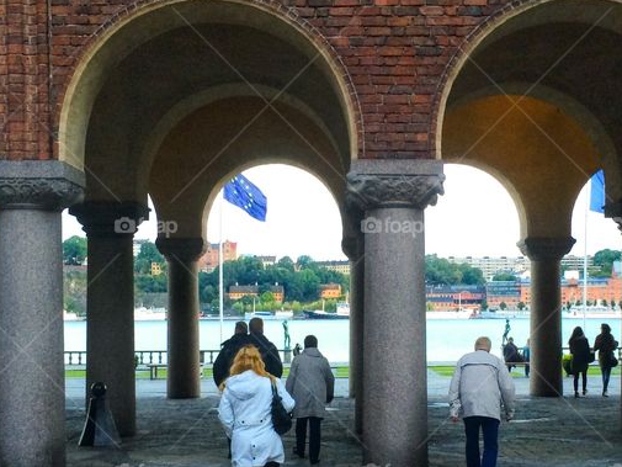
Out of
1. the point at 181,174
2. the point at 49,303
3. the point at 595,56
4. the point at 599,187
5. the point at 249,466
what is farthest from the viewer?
the point at 599,187

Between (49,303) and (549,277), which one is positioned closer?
(49,303)

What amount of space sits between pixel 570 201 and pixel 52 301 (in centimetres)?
1252

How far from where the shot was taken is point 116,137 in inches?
568

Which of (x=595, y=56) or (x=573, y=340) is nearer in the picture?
(x=595, y=56)

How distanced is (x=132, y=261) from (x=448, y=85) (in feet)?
22.1

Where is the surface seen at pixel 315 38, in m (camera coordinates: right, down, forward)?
(0.06, -2.05, 9.89)

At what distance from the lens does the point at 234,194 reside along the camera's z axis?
23.9m

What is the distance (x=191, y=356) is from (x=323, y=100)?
8200 millimetres

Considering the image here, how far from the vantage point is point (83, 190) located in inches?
411

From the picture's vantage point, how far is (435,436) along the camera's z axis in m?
13.5

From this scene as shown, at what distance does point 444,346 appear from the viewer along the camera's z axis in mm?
77642

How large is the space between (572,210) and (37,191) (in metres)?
12.7

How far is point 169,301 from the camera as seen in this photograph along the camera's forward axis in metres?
19.4

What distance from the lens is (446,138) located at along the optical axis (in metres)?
18.4

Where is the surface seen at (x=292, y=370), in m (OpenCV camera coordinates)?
(-0.22, 1.66, 11.25)

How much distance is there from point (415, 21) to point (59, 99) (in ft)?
12.6

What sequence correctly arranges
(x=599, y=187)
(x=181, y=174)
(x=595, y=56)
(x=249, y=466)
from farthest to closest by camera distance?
(x=599, y=187), (x=181, y=174), (x=595, y=56), (x=249, y=466)

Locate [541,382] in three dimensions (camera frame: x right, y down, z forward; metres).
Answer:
(4.97, 3.21, 19.62)

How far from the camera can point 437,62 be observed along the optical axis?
983 centimetres

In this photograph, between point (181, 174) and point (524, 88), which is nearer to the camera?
point (524, 88)

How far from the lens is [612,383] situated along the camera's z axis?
2439 centimetres

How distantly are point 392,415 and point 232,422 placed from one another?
2.86 meters
